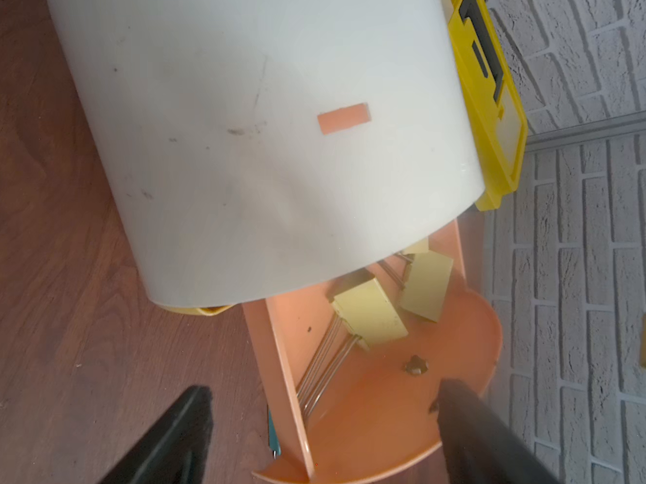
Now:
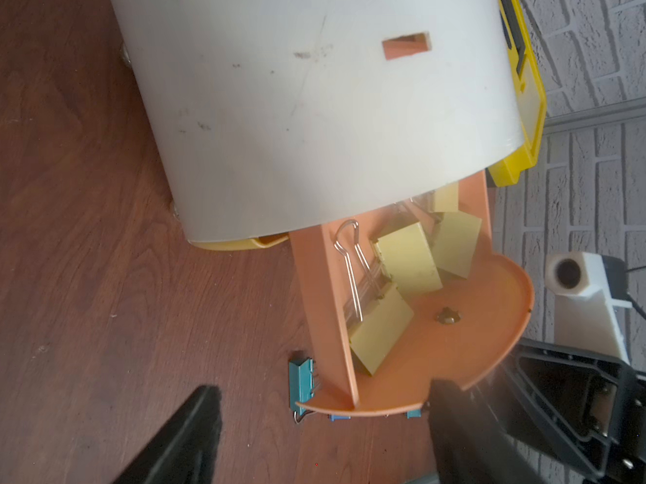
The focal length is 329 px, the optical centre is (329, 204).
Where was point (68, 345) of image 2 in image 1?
[29, 400]
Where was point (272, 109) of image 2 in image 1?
[209, 184]
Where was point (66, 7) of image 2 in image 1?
[29, 55]
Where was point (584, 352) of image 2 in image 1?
moved
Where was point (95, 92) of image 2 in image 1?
[60, 138]
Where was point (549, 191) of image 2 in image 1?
[537, 208]
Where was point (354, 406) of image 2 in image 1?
[309, 479]
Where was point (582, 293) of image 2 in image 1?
moved
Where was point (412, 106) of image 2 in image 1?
[351, 178]
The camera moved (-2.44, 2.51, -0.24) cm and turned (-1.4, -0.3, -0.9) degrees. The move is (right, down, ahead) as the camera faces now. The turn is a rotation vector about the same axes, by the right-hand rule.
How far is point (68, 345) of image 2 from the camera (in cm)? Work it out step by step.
In image 1: (29, 400)
Lens distortion: small, but non-square pixels can throw off triangulation
Depth ≈ 24.3 cm
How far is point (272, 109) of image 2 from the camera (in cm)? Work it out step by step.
In image 1: (209, 184)
Lens distortion: small, but non-square pixels can throw off triangulation
Depth ≈ 13.6 cm
